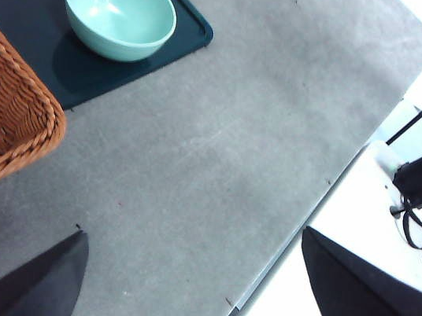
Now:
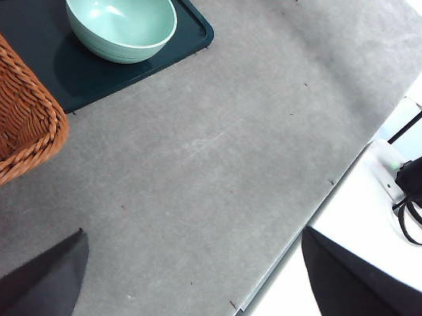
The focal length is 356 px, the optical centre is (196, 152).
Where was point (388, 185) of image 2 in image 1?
[385, 186]
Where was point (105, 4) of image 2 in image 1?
[105, 3]
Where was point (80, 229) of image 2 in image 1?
[77, 225]
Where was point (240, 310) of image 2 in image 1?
[235, 308]
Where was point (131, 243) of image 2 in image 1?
[127, 240]
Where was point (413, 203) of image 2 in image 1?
[410, 204]
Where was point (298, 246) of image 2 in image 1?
[295, 245]
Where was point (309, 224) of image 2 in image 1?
[307, 223]
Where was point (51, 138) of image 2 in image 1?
[49, 134]
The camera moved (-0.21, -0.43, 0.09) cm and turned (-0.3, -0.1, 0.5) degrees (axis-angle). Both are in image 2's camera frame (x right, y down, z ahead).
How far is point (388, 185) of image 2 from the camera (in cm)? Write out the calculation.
In image 1: (385, 186)
Lens distortion: small
Without the rotation = (385, 186) rotated by (0.3, 0.1, -0.5) degrees = (386, 182)
Parallax in y = 182 - 185 = -3 px, too small to triangulate
Depth ≈ 51.4 cm
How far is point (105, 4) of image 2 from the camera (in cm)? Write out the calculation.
In image 1: (105, 3)
Lens distortion: small
Without the rotation = (105, 3) rotated by (0.3, 0.1, -0.5) degrees = (104, 2)
Parallax in y = 2 - 4 = -2 px, too small to triangulate
Depth ≈ 43.6 cm
